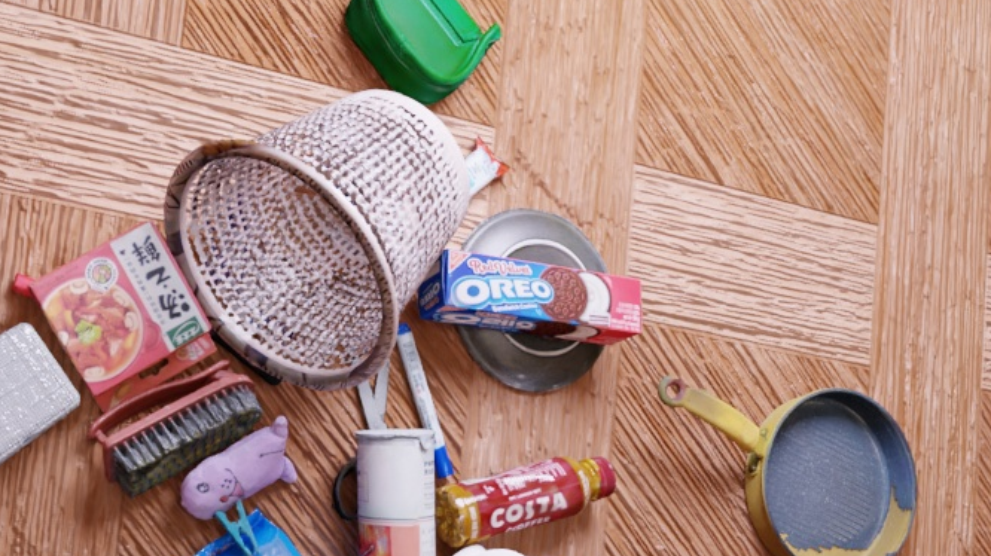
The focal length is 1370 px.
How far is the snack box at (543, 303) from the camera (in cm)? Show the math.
Opposite edges: (420, 285), (642, 316)
Physical size ~ 20.5 cm
Size in pixels = sqrt((642 - 420)**2 + (316 - 285)**2) = 224 px
Depth = focal length * physical size / size in pixels = 1370 * 20.5 / 224 = 125.4 cm
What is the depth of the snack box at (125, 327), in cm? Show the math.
Opposite edges: (83, 254), (158, 385)
Physical size ~ 12.3 cm
Size in pixels = sqrt((158 - 83)**2 + (385 - 254)**2) = 151 px
Depth = focal length * physical size / size in pixels = 1370 * 12.3 / 151 = 111.6 cm
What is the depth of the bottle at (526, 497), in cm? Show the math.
Opposite edges: (436, 520), (614, 470)
Physical size ~ 17.1 cm
Size in pixels = sqrt((614 - 436)**2 + (520 - 470)**2) = 185 px
Depth = focal length * physical size / size in pixels = 1370 * 17.1 / 185 = 126.6 cm
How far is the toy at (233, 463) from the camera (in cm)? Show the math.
Opposite edges: (180, 495), (285, 449)
Physical size ~ 9.8 cm
Size in pixels = sqrt((285 - 180)**2 + (495 - 449)**2) = 115 px
Depth = focal length * physical size / size in pixels = 1370 * 9.8 / 115 = 116.7 cm
